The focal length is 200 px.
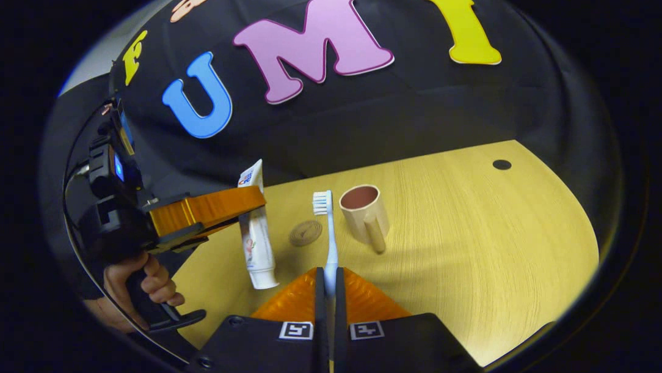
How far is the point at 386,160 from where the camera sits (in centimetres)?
58.4

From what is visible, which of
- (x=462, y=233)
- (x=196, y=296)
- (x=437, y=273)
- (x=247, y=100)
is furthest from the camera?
(x=247, y=100)

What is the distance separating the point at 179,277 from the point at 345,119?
76.3 centimetres

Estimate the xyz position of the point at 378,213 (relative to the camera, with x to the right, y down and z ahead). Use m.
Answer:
(0.078, 0.051, 0.315)

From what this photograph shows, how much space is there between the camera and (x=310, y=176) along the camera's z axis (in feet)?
2.286

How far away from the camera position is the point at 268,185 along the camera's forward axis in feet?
2.611

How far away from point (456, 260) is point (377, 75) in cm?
46.4

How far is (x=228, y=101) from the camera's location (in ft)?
1.573

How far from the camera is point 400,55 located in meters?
0.340

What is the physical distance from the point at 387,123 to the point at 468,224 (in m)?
0.350

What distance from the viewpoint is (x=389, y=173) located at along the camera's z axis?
537mm

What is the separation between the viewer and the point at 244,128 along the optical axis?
55.4cm

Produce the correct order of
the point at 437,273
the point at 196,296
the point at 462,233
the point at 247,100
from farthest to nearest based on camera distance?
the point at 247,100
the point at 196,296
the point at 462,233
the point at 437,273

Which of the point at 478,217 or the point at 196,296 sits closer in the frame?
the point at 478,217

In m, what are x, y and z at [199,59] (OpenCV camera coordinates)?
(-0.397, -0.438, 0.364)

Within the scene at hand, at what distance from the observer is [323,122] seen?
0.515 metres

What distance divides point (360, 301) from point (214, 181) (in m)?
0.886

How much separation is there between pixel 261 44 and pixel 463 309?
0.719 m

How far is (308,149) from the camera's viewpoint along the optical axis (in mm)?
600

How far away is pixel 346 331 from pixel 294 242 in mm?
388

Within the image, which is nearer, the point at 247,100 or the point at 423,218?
the point at 423,218

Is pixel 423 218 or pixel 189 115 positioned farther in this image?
pixel 189 115

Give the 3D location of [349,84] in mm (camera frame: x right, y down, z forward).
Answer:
(45, -283, 421)
